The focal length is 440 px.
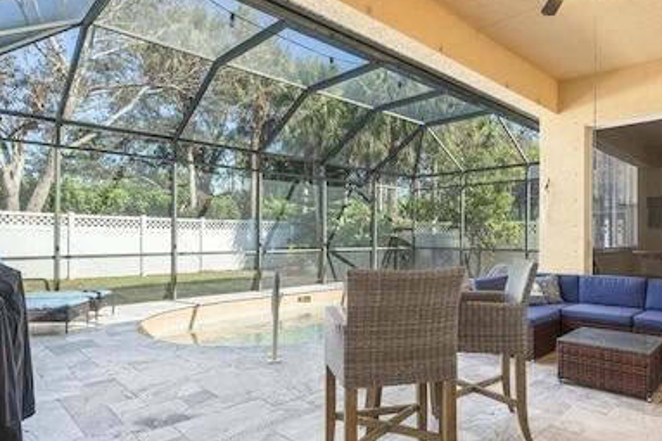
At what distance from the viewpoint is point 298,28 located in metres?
4.70

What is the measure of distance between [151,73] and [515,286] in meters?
5.25

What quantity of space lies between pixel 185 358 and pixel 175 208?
11.0 feet

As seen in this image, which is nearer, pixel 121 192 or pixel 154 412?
pixel 154 412

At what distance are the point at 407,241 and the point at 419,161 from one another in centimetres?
175

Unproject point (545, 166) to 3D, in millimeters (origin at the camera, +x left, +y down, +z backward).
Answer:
(-2833, -700, -5524)

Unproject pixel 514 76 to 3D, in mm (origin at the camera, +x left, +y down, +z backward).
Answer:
(-2002, -1549, -4614)

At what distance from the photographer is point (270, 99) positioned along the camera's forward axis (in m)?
6.85

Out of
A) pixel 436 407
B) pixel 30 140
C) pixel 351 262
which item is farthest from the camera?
pixel 351 262

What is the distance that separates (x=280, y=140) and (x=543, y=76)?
13.7 feet

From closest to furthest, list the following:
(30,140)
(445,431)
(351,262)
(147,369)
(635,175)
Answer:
(445,431), (147,369), (635,175), (30,140), (351,262)

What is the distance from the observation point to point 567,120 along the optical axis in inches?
209

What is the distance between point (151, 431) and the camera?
2.66 meters

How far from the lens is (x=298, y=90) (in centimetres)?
672

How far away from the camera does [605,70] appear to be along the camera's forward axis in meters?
4.92

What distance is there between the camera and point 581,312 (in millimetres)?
4210

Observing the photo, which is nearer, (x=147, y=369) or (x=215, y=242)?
(x=147, y=369)

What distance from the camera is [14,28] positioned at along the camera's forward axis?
484 centimetres

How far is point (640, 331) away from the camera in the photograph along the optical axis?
3.85 metres

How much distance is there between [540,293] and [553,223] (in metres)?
1.17

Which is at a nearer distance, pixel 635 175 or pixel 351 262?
pixel 635 175

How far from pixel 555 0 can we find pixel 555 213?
3203 millimetres

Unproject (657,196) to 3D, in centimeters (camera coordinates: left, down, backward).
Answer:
(-379, -28, -473)
